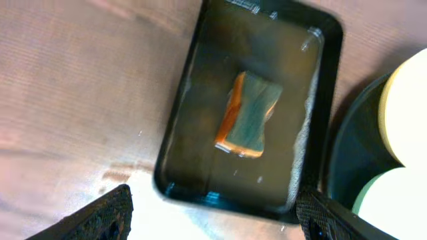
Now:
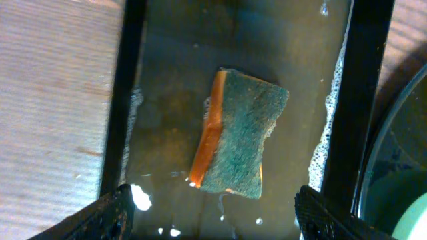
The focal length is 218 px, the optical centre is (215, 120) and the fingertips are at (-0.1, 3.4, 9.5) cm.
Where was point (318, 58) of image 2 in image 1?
[301, 74]
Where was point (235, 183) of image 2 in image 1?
[246, 141]
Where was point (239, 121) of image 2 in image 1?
[251, 103]
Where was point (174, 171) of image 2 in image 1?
[205, 136]
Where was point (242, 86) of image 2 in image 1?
[254, 81]
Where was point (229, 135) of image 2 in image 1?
[244, 111]
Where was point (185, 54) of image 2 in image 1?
[220, 61]
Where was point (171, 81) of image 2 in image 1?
[209, 76]
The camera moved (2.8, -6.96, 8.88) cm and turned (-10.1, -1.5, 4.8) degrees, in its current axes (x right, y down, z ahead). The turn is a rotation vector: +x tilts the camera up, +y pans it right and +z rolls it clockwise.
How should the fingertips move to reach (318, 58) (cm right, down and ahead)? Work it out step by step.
Match in image 1: (301, 74)
Lens distortion: small
With the camera's turn undone = (301, 74) rotated by (10.1, 1.5, -4.8) degrees = (307, 23)
Disparity in y = 23 - 58 = -35 px
Pixels from centre = 23 - 120 = -97 px
Depth = (focal length * move down - pixels from centre * move ahead) / disparity = (218 * (-6.96) - (-97) * 8.88) / (-35) = (-1517.28 - (-861.36)) / (-35) = -655.92 / (-35) = 18.7 cm
Right of the camera = (x - centre x) * depth / focal length = (318 - 215) * 18.7 / 218 = 8.8 cm
Down from the camera = (y - centre y) * depth / focal length = (58 - 120) * 18.7 / 218 = -5.3 cm
From the fingertips = (right, down, depth) - fingertips = (8.8, -5.3, 18.7) - (-0.1, 3.4, 9.5) = (8.9, -8.7, 9.2) cm
Between the fingers? no
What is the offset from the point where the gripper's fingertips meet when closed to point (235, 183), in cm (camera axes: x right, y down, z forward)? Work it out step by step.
Match in image 1: (246, 141)
Lens distortion: small
With the camera's turn undone = (246, 141) rotated by (10.1, 1.5, -4.8) degrees = (252, 100)
Disparity in y = 100 - 183 = -83 px
Pixels from centre = 100 - 120 = -20 px
Depth = (focal length * move down - pixels from centre * move ahead) / disparity = (218 * (-6.96) - (-20) * 8.88) / (-83) = (-1517.28 - (-177.6)) / (-83) = -1339.68 / (-83) = 16.1 cm
Right of the camera = (x - centre x) * depth / focal length = (235 - 215) * 16.1 / 218 = 1.5 cm
Down from the camera = (y - centre y) * depth / focal length = (183 - 120) * 16.1 / 218 = 4.7 cm
From the fingertips = (right, down, depth) - fingertips = (1.5, 4.7, 16.1) - (-0.1, 3.4, 9.5) = (1.6, 1.3, 6.6) cm
Between the fingers? no
